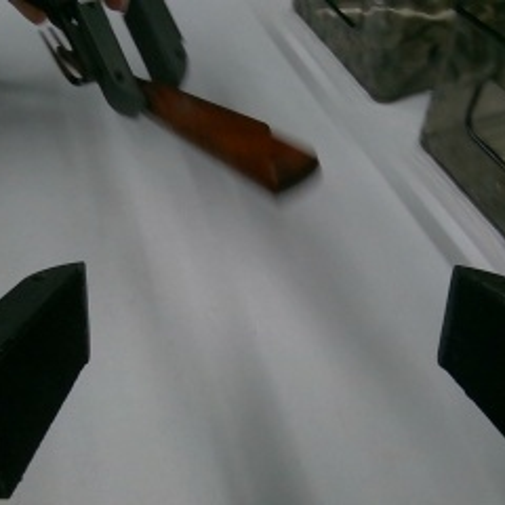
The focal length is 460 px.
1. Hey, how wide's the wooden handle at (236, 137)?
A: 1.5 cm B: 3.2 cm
A
